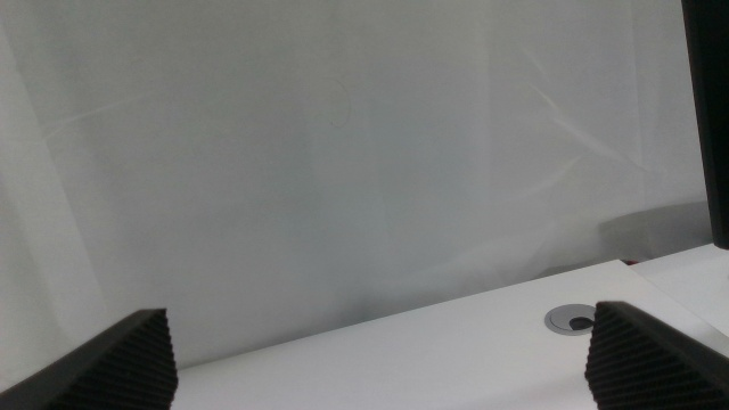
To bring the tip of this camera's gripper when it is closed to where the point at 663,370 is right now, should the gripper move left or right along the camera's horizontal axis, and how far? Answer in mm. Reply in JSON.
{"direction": "right", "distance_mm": 47}

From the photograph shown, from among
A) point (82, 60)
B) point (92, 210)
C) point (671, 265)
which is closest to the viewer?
point (82, 60)

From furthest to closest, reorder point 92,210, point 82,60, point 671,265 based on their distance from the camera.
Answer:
point 671,265 > point 92,210 > point 82,60

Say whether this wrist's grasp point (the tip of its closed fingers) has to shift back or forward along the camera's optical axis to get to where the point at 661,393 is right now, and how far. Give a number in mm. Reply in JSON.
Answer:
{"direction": "back", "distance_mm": 26}

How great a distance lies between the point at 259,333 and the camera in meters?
0.625

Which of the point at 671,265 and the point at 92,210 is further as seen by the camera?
the point at 671,265

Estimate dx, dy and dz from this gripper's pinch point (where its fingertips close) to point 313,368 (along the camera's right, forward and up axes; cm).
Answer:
(-5.3, 42.9, -13.9)

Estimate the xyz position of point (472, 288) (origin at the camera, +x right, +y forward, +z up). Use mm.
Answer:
(147, 658, -103)

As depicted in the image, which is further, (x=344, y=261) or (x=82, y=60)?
(x=344, y=261)

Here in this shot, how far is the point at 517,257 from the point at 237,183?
361 millimetres

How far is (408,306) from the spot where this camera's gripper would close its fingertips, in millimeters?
541

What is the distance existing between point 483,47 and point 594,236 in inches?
11.36

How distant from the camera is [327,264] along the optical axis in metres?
0.616

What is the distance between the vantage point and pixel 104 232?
0.562 m

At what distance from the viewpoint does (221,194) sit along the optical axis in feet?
1.874

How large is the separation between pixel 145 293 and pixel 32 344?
0.454ft

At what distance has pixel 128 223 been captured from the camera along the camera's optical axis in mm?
564

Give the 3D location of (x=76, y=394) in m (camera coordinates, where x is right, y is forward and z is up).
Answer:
(-0.046, 0.084, -0.031)

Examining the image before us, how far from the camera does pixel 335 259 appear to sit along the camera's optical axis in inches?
24.21

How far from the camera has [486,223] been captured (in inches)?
25.17

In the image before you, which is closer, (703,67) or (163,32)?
(703,67)

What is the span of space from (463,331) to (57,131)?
46.9cm

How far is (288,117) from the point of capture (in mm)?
561

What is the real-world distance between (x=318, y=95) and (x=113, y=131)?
0.710 feet

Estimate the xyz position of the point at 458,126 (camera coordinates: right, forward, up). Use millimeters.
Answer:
(118, 598, 94)

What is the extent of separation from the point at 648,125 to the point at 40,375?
2.327ft

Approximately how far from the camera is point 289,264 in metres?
0.608
